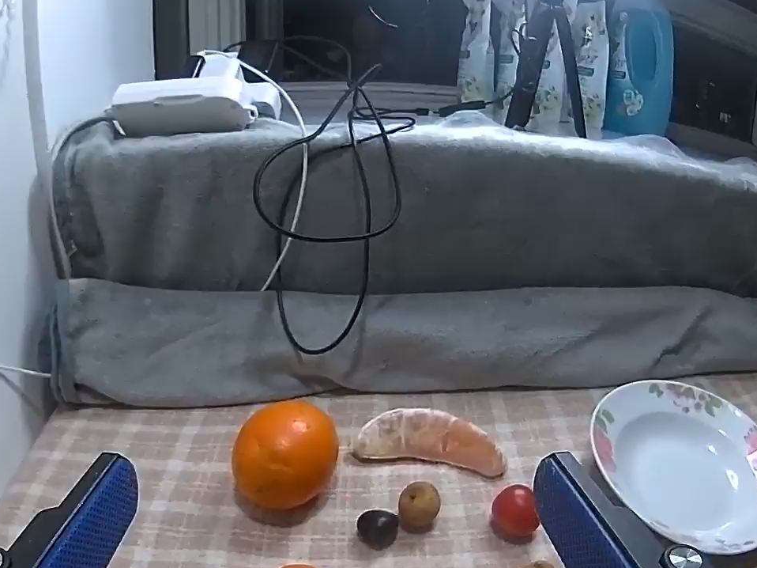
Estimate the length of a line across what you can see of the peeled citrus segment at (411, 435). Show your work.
Real size ≈ 9.9 cm
Endpoints: (361, 429), (498, 448)
Size in pixels = √((498 − 361)² + (448 − 429)²) = 138 px
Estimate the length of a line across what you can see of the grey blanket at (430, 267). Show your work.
Real size ≈ 21.7 cm
Endpoints: (427, 126), (433, 389)
Size in pixels = √((433 − 427)² + (389 − 126)²) = 263 px
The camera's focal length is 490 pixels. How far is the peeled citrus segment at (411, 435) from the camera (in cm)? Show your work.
Depth = focal length × real size / size in pixels = 490 × 9.9 / 138 = 35.2 cm
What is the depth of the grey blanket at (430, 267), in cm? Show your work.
Depth = focal length × real size / size in pixels = 490 × 21.7 / 263 = 40.4 cm
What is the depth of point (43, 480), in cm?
30.0
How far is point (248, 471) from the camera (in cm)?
27.3
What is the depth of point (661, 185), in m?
0.369
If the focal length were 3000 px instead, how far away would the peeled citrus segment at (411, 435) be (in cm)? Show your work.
Depth = focal length × real size / size in pixels = 3000 × 9.9 / 138 = 215.2 cm
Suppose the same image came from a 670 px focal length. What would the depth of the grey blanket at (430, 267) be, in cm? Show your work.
Depth = focal length × real size / size in pixels = 670 × 21.7 / 263 = 55.3 cm
